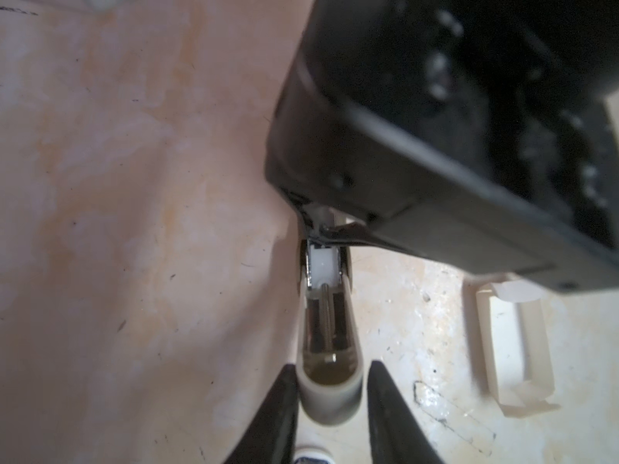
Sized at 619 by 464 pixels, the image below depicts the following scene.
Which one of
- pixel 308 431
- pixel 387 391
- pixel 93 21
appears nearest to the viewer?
pixel 387 391

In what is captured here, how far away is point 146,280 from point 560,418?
25.0 centimetres

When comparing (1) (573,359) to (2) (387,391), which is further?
(1) (573,359)

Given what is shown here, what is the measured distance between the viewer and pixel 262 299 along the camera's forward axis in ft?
0.491

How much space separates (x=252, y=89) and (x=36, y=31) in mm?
124

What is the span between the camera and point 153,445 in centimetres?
14.4

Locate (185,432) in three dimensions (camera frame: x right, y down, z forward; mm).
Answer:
(-64, 98, 144)

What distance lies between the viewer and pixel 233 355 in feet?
0.484

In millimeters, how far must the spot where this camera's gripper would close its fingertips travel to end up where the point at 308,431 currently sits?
72

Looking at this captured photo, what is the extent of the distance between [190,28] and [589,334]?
0.302 meters

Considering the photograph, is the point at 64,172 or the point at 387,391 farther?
the point at 64,172

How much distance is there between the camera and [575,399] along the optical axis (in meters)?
0.144

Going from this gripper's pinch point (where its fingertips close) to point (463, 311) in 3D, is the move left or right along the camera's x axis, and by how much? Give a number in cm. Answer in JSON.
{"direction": "right", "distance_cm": 8.4}

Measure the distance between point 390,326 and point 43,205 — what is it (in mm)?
200

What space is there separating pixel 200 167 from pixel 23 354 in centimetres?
12.5

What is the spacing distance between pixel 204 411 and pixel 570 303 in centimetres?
22.3

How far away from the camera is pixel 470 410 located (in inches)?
5.66

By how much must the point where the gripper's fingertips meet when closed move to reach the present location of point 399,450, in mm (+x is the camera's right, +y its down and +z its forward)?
(12, -4, -37)

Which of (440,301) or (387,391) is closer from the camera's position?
(387,391)

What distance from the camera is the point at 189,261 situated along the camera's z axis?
15.2 centimetres

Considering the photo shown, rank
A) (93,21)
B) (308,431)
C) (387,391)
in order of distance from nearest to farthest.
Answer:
(387,391)
(308,431)
(93,21)

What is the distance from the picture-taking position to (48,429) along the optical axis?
145mm

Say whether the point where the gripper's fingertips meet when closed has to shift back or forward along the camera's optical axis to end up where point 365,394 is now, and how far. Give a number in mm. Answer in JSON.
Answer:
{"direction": "forward", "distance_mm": 50}

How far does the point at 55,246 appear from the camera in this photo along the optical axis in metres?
0.153

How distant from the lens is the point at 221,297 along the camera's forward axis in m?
0.150

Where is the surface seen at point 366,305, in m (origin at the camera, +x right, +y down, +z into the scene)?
(0.034, 0.040, 0.149)

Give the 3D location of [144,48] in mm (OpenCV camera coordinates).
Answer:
(-96, -101, 163)
